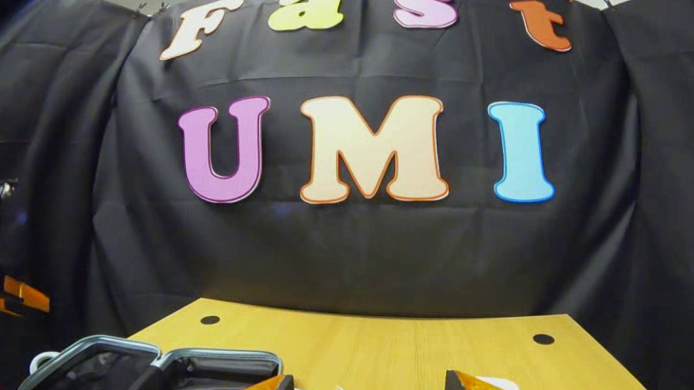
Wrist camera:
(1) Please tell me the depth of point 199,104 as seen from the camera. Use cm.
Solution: 82.7
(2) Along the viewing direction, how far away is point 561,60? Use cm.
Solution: 71.3
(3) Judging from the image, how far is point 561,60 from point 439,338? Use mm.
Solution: 1027
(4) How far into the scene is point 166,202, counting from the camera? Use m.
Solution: 0.837
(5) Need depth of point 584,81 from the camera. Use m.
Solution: 0.694
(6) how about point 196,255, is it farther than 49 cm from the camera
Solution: yes
